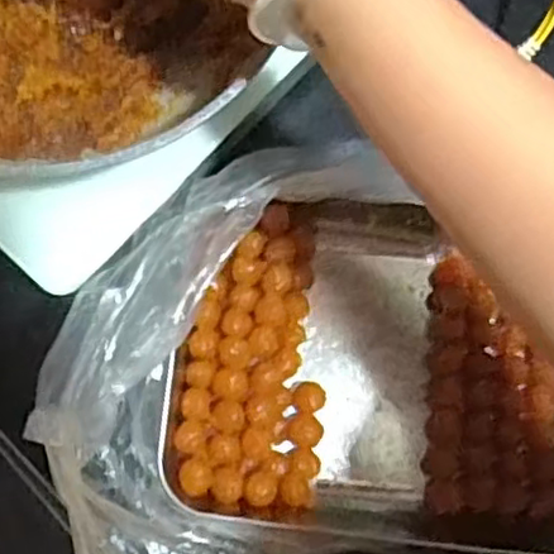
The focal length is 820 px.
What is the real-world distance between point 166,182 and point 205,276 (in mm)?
77

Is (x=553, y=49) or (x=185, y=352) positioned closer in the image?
(x=185, y=352)

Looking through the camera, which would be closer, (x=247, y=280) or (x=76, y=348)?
(x=76, y=348)

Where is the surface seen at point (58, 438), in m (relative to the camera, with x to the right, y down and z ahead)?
(-0.108, 0.080, 0.410)

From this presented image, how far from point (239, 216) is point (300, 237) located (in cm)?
8.0

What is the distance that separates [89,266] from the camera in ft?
1.581

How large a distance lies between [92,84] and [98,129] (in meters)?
0.026

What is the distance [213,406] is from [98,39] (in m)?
0.225

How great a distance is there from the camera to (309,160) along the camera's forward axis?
467mm

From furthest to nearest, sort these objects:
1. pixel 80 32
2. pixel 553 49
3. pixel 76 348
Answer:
pixel 553 49 > pixel 80 32 > pixel 76 348

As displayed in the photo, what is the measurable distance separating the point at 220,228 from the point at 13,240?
0.126m

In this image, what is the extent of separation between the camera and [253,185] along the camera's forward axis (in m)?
0.464

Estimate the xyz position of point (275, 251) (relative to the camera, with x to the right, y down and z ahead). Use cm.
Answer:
(-0.1, -1.7, 51.8)

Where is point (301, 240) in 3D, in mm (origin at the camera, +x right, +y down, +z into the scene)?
(16, -23, 528)

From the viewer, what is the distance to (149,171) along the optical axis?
0.491 meters

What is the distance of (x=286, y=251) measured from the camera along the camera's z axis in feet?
1.706

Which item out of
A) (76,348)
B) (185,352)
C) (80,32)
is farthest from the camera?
(185,352)

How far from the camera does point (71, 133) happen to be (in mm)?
457

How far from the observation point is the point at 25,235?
1.580 ft

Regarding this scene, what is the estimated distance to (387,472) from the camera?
23.40 inches

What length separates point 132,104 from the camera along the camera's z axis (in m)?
0.468

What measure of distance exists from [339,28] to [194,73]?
185 millimetres

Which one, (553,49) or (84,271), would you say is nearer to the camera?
(84,271)
